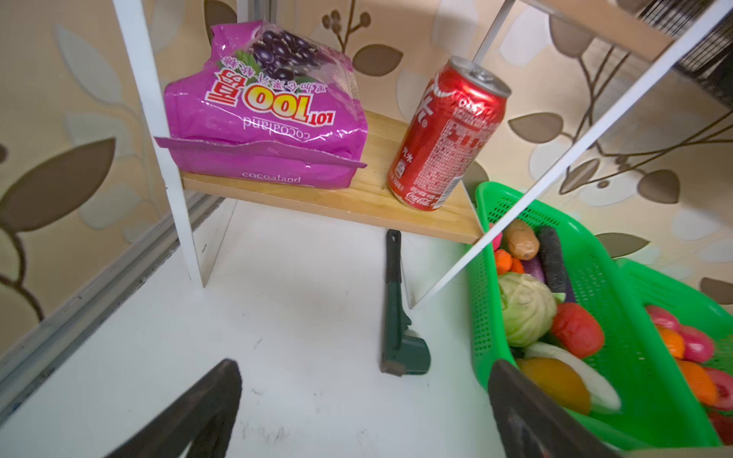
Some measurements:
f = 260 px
the red can forward separation from the gripper tips along the approach axis: 145 mm.
side shift to align with the red can: Right 66 mm.
vertical error from the gripper axis to the red can, wrist view: Up 62 mm.
